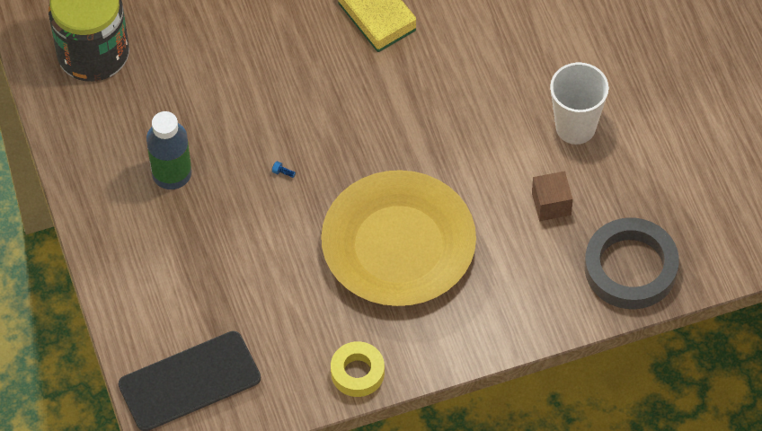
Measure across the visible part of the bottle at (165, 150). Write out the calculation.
Physical size ≈ 4.8 cm
Endpoints: (148, 153), (188, 147)
Apparent size = √((188 − 148)² + (153 − 147)²) = 40 px
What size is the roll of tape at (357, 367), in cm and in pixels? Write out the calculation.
Physical size ≈ 6.6 cm
Endpoints: (357, 341), (357, 396)
Apparent size = 396 − 341 = 55 px
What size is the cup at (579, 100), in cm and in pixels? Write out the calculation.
Physical size ≈ 10.2 cm
Endpoints: (579, 63), (579, 144)
Apparent size = 144 − 63 = 81 px
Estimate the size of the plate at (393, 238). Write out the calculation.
Physical size ≈ 18.2 cm
Endpoints: (322, 238), (475, 238)
Apparent size = 475 − 322 = 153 px
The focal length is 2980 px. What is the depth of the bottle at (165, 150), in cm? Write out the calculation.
Distance from the camera = focal length × physical size / apparent size = 2980 × 4.8 / 40 = 357.6 cm
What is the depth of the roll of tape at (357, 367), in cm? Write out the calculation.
Distance from the camera = focal length × physical size / apparent size = 2980 × 6.6 / 55 = 357.6 cm
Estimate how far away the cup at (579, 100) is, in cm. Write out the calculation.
Distance from the camera = focal length × physical size / apparent size = 2980 × 10.2 / 81 = 375.3 cm
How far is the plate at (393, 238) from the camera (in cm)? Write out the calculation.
Distance from the camera = focal length × physical size / apparent size = 2980 × 18.2 / 153 = 354.5 cm
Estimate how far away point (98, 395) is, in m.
4.21
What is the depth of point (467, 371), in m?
3.46
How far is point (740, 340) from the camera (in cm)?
424.0
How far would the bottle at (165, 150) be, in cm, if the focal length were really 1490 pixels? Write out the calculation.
Distance from the camera = focal length × physical size / apparent size = 1490 × 4.8 / 40 = 178.8 cm
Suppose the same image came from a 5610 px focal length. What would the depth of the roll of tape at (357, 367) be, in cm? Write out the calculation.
Distance from the camera = focal length × physical size / apparent size = 5610 × 6.6 / 55 = 673.2 cm
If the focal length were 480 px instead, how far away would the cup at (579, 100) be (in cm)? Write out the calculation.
Distance from the camera = focal length × physical size / apparent size = 480 × 10.2 / 81 = 60.4 cm
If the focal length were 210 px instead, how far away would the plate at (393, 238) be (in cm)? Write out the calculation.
Distance from the camera = focal length × physical size / apparent size = 210 × 18.2 / 153 = 25.0 cm
